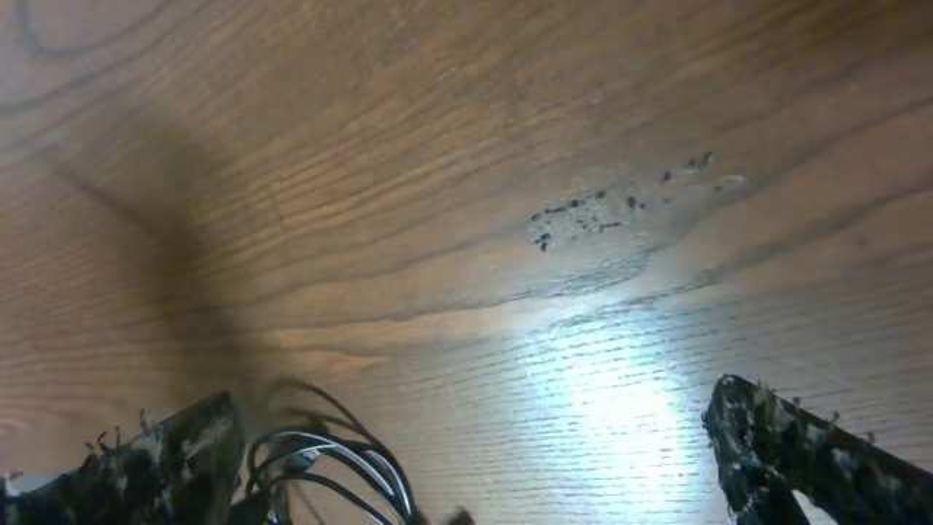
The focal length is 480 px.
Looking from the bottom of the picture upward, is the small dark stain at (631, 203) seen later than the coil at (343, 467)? yes
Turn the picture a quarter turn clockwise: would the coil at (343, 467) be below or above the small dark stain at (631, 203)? above
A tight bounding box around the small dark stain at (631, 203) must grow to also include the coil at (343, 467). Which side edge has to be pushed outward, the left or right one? left
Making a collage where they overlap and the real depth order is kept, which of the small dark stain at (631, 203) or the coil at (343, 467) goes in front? the small dark stain
